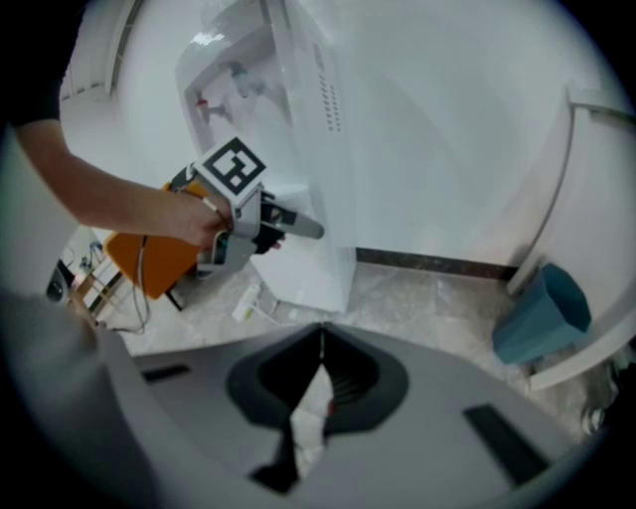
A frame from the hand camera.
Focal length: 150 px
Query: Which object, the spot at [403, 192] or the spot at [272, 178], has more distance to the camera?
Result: the spot at [403, 192]
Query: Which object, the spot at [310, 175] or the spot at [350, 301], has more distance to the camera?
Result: the spot at [350, 301]
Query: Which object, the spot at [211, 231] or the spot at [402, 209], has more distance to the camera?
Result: the spot at [402, 209]
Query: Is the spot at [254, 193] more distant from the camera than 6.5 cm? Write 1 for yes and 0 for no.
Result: 1
